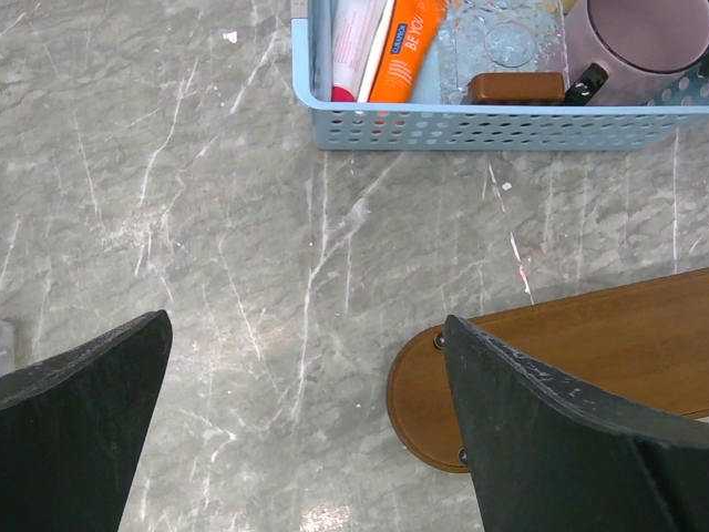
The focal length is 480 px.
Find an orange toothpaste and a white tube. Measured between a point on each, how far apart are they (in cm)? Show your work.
Orange toothpaste: at (412, 43), depth ≈ 37.6 cm
White tube: at (350, 30), depth ≈ 37.8 cm
Offset across the image ≈ 5.0 cm
Depth offset = 37.8 - 37.6 = 0.2 cm
Distance = √(offset across the image² + depth offset²) = √(5.0² + 0.2²) = 5.0 cm
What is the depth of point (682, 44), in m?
0.314
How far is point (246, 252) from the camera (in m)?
0.368
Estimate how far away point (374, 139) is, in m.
0.360
